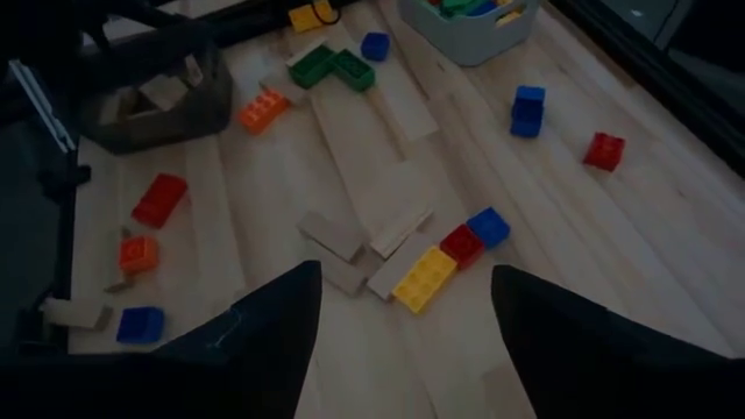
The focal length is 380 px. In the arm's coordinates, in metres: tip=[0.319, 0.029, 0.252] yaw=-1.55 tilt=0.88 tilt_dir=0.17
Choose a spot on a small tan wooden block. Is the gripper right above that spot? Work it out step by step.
Small tan wooden block: pixel (340, 240)
Going straight down, the gripper lands at: (436, 374)
Gap right in the picture ~ -0.090 m
Gap up in the picture ~ 0.130 m
Picture right, in the arm's axes = (cos(yaw), sin(yaw)) = (cos(-1.55), sin(-1.55)) = (0.021, -1.000)
Picture up, in the arm's axes = (-sin(yaw), cos(yaw)) = (1.000, 0.021)
Move = gap right * picture right + gap up * picture up = -0.090 * (0.021, -1.000) + 0.130 * (1.000, 0.021) = (0.128, 0.093) m
Goal = tip + move = (0.319, 0.029) + (0.128, 0.093) = (0.447, 0.122) m
Length of the move = sqrt(0.128**2 + 0.093**2) = 0.158 m
Lined up (within 0.02 m)? 0.158 >= 0.02, so no
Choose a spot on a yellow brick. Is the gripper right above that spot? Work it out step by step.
Yellow brick: pixel (425, 278)
Going straight down, the gripper lands at: (436, 374)
Gap right in the picture ~ -0.004 m
Gap up in the picture ~ 0.083 m
Picture right, in the arm's axes = (cos(yaw), sin(yaw)) = (cos(-1.55), sin(-1.55)) = (0.021, -1.000)
Picture up, in the arm's axes = (-sin(yaw), cos(yaw)) = (1.000, 0.021)
Move = gap right * picture right + gap up * picture up = -0.004 * (0.021, -1.000) + 0.083 * (1.000, 0.021) = (0.083, 0.006) m
Goal = tip + move = (0.319, 0.029) + (0.083, 0.006) = (0.402, 0.035) m
Length of the move = sqrt(0.083**2 + 0.006**2) = 0.083 m
Lined up (within 0.02 m)? 0.083 >= 0.02, so no
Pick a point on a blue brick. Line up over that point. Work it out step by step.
Blue brick: pixel (487, 225)
Going straight down, the gripper lands at: (436, 374)
Gap right in the picture ~ 0.060 m
Gap up in the picture ~ 0.136 m
Picture right, in the arm's axes = (cos(yaw), sin(yaw)) = (cos(-1.55), sin(-1.55)) = (0.021, -1.000)
Picture up, in the arm's axes = (-sin(yaw), cos(yaw)) = (1.000, 0.021)
Move = gap right * picture right + gap up * picture up = 0.060 * (0.021, -1.000) + 0.136 * (1.000, 0.021) = (0.137, -0.057) m
Goal = tip + move = (0.319, 0.029) + (0.137, -0.057) = (0.456, -0.028) m
Length of the move = sqrt(0.137**2 + (-0.057)**2) = 0.148 m
Lined up to begin with (within 0.02 m)? 0.148 >= 0.02, so no
